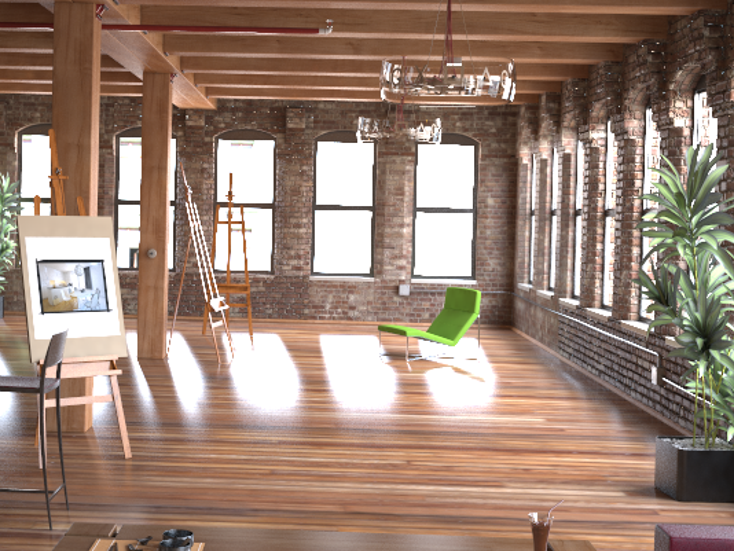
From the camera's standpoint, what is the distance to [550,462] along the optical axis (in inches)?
326

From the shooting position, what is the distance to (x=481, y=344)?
15.7 metres

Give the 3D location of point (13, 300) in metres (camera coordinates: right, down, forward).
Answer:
(-5.25, 0.37, 17.75)

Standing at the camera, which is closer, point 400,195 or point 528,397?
point 528,397

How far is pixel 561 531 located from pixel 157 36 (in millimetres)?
6440

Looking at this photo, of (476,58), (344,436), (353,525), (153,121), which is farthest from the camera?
(153,121)

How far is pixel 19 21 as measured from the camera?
993 centimetres

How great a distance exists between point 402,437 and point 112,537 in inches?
203

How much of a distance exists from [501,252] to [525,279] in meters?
0.70

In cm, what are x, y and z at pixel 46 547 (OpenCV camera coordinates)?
(-153, 130, 574)

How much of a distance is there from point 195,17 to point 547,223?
7.22 m

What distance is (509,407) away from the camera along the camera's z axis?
1058cm

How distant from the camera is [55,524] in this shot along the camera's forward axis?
20.2ft

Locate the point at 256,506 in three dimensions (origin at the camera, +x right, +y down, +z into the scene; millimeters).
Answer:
(-612, 1272, 6724)

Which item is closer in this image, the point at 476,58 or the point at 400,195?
the point at 476,58

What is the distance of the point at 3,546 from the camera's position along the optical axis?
5.73m

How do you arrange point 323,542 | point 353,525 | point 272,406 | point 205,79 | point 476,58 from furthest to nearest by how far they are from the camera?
point 205,79 → point 272,406 → point 476,58 → point 353,525 → point 323,542

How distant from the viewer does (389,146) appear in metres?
17.8

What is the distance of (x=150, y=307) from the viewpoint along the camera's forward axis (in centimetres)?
1301

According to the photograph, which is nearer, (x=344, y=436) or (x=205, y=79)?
(x=344, y=436)

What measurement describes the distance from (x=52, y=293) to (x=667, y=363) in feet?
16.7

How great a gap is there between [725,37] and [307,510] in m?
4.56

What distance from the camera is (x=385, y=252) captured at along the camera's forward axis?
17.9 meters
